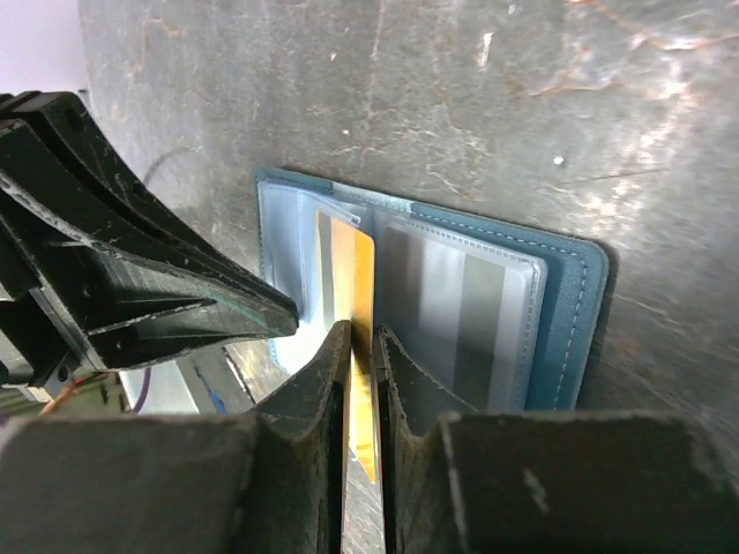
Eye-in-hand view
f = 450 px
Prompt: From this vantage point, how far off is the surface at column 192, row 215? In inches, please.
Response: 12.6 inches

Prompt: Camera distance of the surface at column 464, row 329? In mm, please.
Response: 126 millimetres

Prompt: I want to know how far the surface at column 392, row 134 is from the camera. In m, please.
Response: 0.140 metres

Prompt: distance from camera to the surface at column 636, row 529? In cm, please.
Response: 2.9 centimetres

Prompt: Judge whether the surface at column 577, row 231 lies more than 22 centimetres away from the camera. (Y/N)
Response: N

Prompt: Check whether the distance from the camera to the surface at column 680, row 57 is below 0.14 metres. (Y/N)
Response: Y

